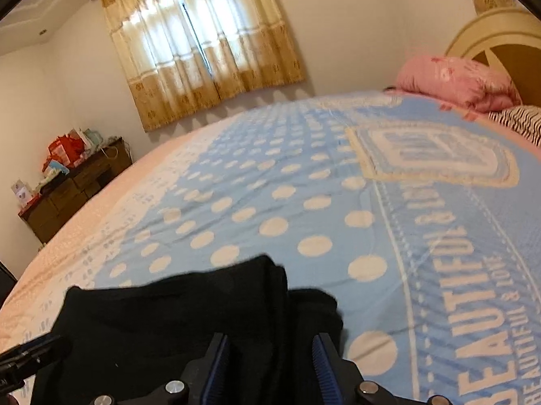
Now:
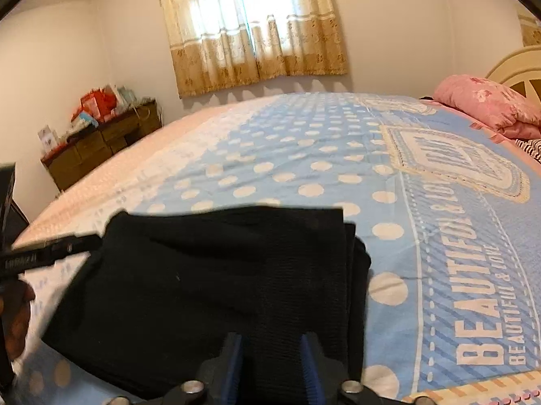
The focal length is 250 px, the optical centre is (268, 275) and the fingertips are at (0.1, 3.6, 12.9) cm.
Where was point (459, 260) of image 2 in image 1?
[457, 289]
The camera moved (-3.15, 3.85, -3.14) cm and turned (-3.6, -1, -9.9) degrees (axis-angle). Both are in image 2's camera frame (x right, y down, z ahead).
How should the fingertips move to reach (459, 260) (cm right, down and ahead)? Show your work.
Same point in image 1: (457, 289)
Lens distortion: too large to triangulate
Depth by eye: about 17.4 cm
Right of the camera: about 17.0 cm
Down from the camera: about -1.4 cm
Offset = (right, down, depth) - fingertips = (17.0, -1.4, 17.4) - (0.1, 3.6, 12.9) = (16.9, -5.0, 4.5) cm
Would closing now pinch that exact spot? no
